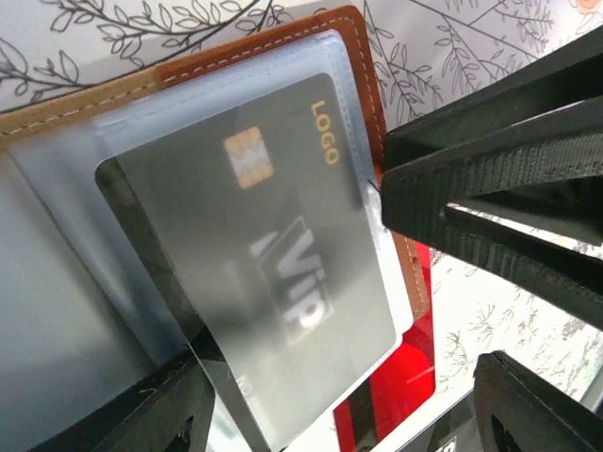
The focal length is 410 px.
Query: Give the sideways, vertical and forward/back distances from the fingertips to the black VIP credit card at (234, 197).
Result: left by 2.5 centimetres, up by 3.9 centimetres, forward by 1.2 centimetres
